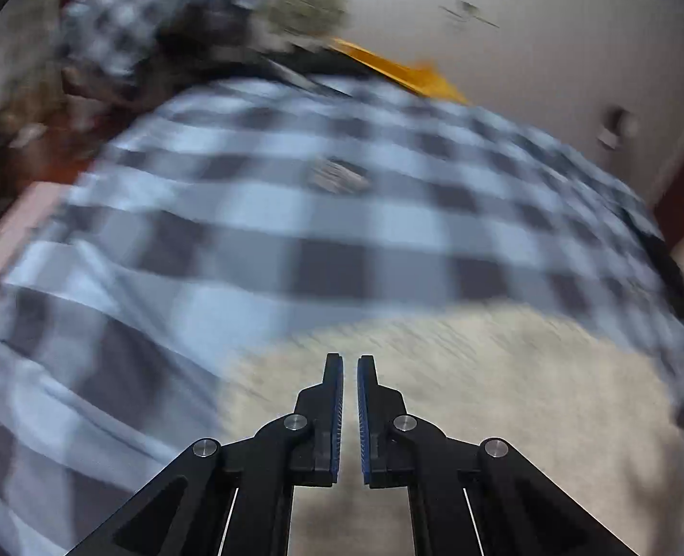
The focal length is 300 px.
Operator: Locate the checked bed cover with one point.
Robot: [298, 221]
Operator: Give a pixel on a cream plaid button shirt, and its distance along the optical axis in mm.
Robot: no cream plaid button shirt in this image
